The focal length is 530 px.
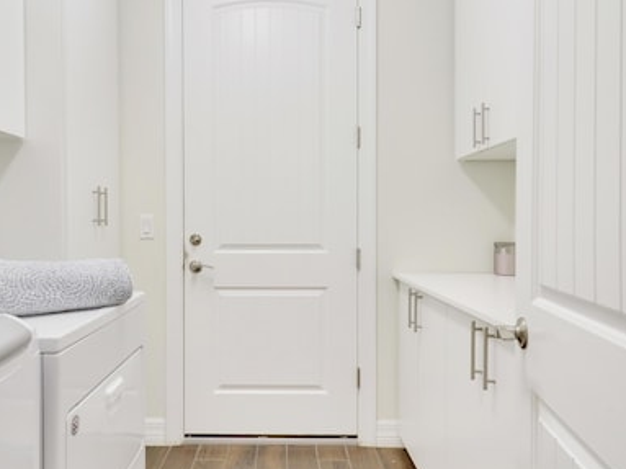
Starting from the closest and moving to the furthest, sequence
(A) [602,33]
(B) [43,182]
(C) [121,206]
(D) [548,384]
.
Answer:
1. (A) [602,33]
2. (D) [548,384]
3. (B) [43,182]
4. (C) [121,206]

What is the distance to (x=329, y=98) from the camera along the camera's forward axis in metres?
2.50

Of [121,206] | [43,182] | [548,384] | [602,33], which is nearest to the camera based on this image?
[602,33]

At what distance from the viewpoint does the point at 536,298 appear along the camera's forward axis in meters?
0.98

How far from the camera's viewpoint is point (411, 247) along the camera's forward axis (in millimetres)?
2561

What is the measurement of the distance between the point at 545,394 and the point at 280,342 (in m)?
1.70

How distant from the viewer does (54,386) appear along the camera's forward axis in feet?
3.42

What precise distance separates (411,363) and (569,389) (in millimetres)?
1483

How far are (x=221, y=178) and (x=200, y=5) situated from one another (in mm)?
826

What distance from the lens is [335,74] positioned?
2.51 metres

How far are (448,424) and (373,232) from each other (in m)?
1.00

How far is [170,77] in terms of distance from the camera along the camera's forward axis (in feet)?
8.05

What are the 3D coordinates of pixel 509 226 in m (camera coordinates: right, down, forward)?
(0.92, -0.04, 2.59)

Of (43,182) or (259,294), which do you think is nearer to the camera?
(43,182)

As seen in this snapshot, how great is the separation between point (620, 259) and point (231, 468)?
6.46 feet

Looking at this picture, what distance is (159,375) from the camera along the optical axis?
97.4 inches

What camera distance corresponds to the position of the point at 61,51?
5.93 ft

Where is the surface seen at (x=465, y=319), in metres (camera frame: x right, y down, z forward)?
(0.45, 0.25, 1.62)

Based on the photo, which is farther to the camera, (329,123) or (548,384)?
(329,123)

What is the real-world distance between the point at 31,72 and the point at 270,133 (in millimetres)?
1054

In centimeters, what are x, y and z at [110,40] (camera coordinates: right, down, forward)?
(-91, -87, 230)

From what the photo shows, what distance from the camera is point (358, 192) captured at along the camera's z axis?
2.52m

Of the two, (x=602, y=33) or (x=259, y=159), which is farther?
(x=259, y=159)
